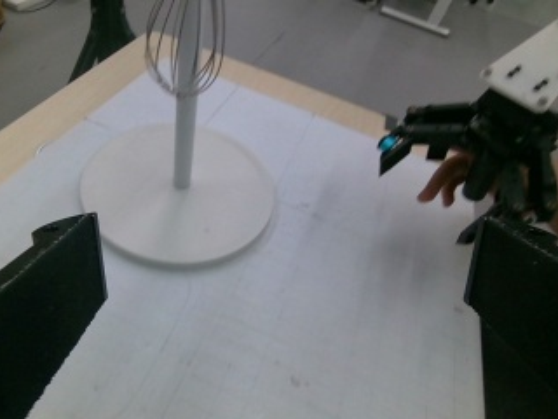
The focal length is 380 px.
**Question:** When you look at this picture and think about how far things are from the camera, which would you say is nearer, point (250, 32) or point (9, 185)?
**Answer:** point (9, 185)

**Question:** I need to know which is nearer the camera, point (271, 100) or point (231, 53).
**Answer:** point (271, 100)

**Question:** Give me the range from the camera to point (96, 133).
**Answer:** about 0.439 meters

**Question:** From this vantage point, how far off is point (381, 330)?
**Answer:** about 0.368 meters

**Question:** Depth of point (375, 299) from the viewer?
**Answer:** about 0.390 meters

**Question:** Compute the norm of the vector from point (9, 185) to point (250, 32).
**Answer:** about 1.939 meters

**Question:** Any idea how far point (96, 133) is from point (271, 100)?
**Answer:** about 0.257 meters

